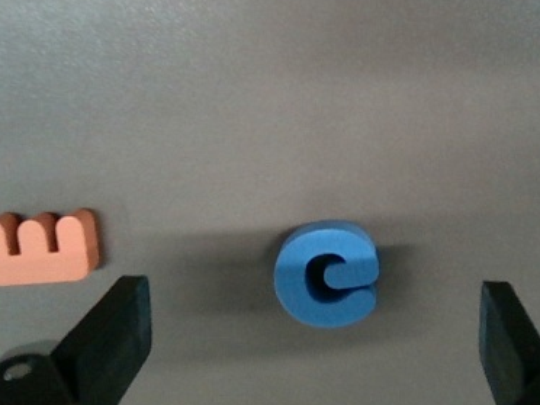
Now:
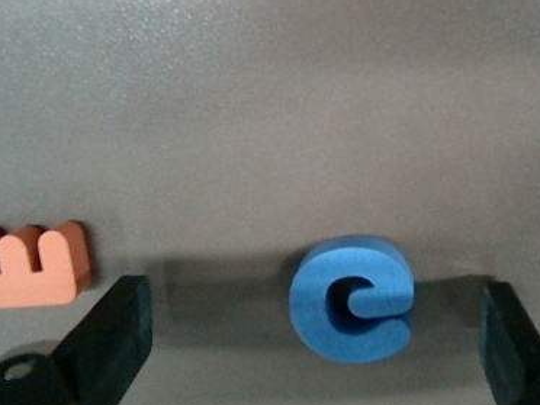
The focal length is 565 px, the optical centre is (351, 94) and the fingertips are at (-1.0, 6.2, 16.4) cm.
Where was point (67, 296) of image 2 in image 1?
[79, 274]
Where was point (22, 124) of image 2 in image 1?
[42, 123]
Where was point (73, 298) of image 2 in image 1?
[84, 275]
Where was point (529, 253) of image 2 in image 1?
[474, 235]
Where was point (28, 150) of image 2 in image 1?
[47, 146]
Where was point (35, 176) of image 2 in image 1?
[52, 169]
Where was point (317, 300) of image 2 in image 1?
[298, 273]
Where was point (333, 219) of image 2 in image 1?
[311, 207]
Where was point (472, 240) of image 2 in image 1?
[427, 224]
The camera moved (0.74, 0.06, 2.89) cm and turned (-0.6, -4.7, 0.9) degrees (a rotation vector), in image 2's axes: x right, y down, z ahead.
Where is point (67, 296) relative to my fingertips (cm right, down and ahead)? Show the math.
Same point in image 1: (79, 274)
Lens distortion: small
Without the rotation = (79, 274) rotated by (0.6, 4.7, -0.9) degrees = (137, 265)
Parallax in x = 137 - 67 = 70 px
Pixels from centre = 137 - 351 = -214 px
Depth = (focal length · move right - pixels from centre · move ahead) / parallax = (565 · 0.74 - (-214) · 2.89) / 70 = (418.1 - (-618.46)) / 70 = 1036.56 / 70 = 14.8 cm
Right of the camera = (x - centre x) · depth / focal length = (67 - 351) · 14.8 / 565 = -7.4 cm
Down from the camera = (y - centre y) · depth / focal length = (296 - 94) · 14.8 / 565 = 5.3 cm
Offset = (right, down, depth) - fingertips = (-7.4, 5.3, 14.8) - (-1.0, 6.2, 16.4) = (-6.4, -0.9, -1.6) cm
Between the fingers? no
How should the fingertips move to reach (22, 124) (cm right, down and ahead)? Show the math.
Same point in image 1: (42, 123)
Lens distortion: small
Without the rotation = (42, 123) rotated by (0.6, 4.7, -0.9) degrees = (100, 120)
Parallax in x = 100 - 22 = 78 px
Pixels from centre = 100 - 351 = -251 px
Depth = (focal length · move right - pixels from centre · move ahead) / parallax = (565 · 0.74 - (-251) · 2.89) / 78 = (418.1 - (-725.39)) / 78 = 1143.49 / 78 = 14.7 cm
Right of the camera = (x - centre x) · depth / focal length = (22 - 351) · 14.7 / 565 = -8.6 cm
Down from the camera = (y - centre y) · depth / focal length = (124 - 94) · 14.7 / 565 = 0.8 cm
Offset = (right, down, depth) - fingertips = (-8.6, 0.8, 14.7) - (-1.0, 6.2, 16.4) = (-7.6, -5.4, -1.7) cm
Between the fingers? no
